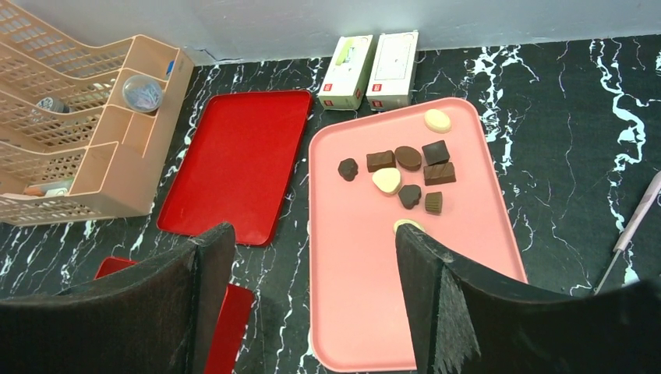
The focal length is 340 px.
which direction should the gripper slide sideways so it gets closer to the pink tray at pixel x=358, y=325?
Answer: Right
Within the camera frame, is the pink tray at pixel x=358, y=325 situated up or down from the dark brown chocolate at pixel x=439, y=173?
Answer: Down
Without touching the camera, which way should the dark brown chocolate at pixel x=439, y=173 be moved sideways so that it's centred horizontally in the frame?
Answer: Left
